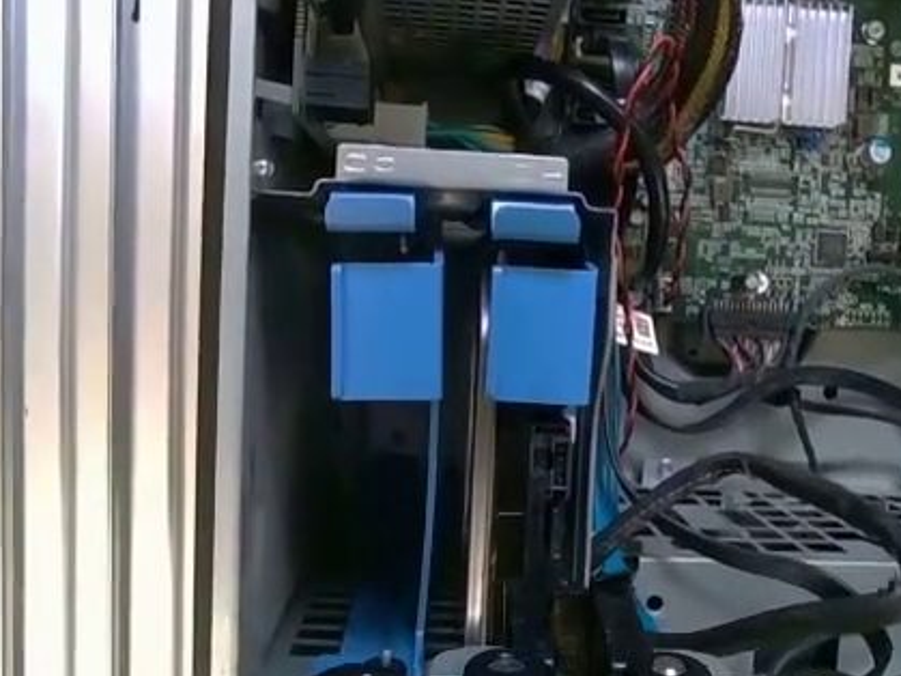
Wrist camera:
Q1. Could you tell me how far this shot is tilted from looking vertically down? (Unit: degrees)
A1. 5 degrees

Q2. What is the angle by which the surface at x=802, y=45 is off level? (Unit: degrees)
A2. 10 degrees

